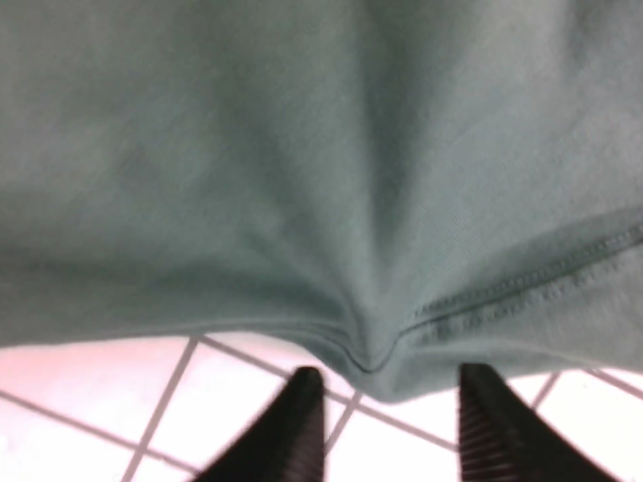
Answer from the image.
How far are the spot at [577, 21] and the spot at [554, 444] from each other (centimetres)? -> 11.2
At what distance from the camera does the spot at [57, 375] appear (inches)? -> 7.1
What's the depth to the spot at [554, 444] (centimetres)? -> 8.2
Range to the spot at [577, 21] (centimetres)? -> 15.0
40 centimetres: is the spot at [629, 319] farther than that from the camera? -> nope
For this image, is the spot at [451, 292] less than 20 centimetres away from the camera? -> yep
